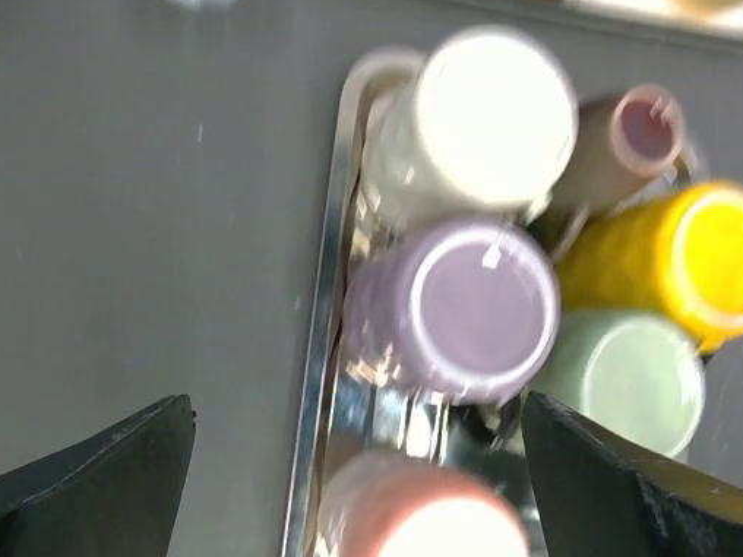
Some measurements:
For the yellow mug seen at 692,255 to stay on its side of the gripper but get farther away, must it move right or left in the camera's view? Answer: right
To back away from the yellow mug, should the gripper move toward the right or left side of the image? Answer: left
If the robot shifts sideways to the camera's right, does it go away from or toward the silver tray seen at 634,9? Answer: toward
